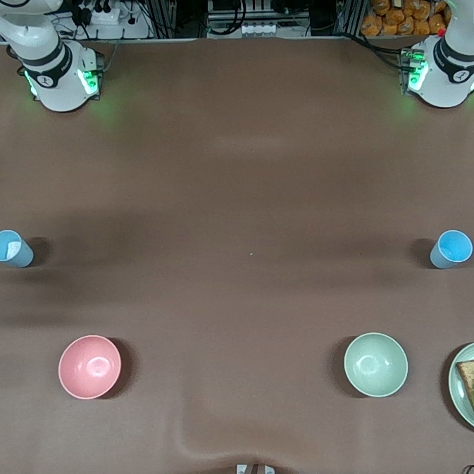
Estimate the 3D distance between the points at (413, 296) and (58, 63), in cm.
104.3
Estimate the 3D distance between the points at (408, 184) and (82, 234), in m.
0.840
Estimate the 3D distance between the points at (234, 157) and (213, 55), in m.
0.340
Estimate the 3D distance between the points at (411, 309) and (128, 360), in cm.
66.3
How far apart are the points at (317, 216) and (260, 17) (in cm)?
139.3
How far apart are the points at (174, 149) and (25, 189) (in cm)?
39.9
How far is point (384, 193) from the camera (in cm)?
117.2
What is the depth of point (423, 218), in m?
1.145
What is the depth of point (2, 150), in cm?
123.8
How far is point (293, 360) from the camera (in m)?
1.034
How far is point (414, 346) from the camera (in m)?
1.040
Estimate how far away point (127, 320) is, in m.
1.076
